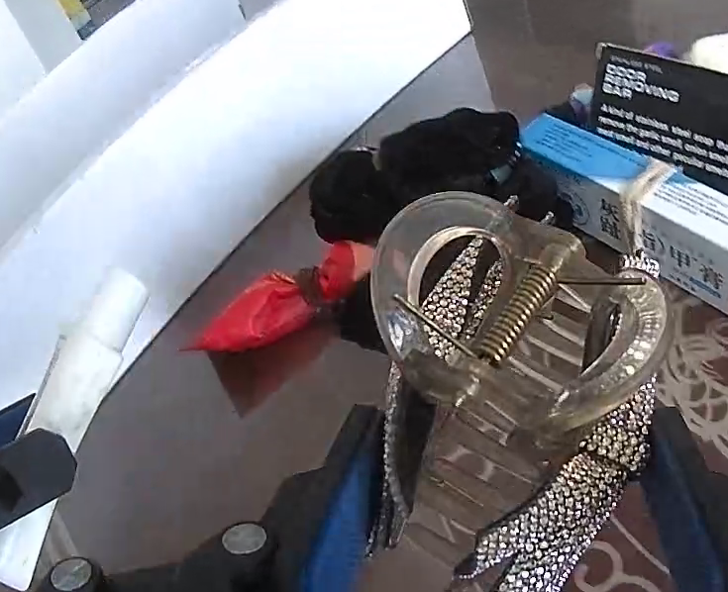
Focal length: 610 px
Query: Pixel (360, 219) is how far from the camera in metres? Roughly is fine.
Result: 0.28 m.
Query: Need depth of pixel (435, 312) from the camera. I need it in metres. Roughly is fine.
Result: 0.10 m.
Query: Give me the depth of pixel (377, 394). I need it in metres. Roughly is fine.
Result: 0.26 m.
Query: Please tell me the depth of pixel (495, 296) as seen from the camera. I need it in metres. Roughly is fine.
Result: 0.10 m.
